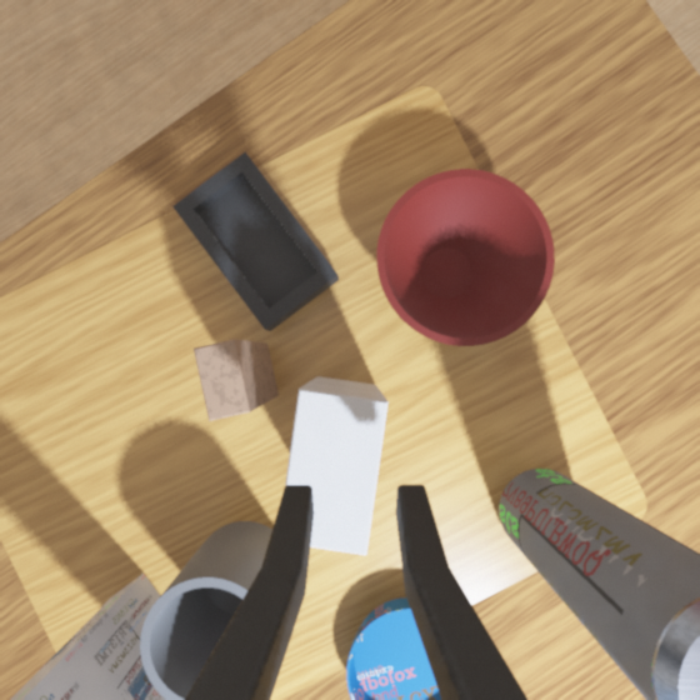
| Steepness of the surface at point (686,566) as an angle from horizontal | 90° |
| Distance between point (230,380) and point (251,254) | 98mm |
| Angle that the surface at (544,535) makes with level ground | 90° |
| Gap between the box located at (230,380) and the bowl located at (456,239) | 76mm |
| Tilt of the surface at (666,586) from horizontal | 90° |
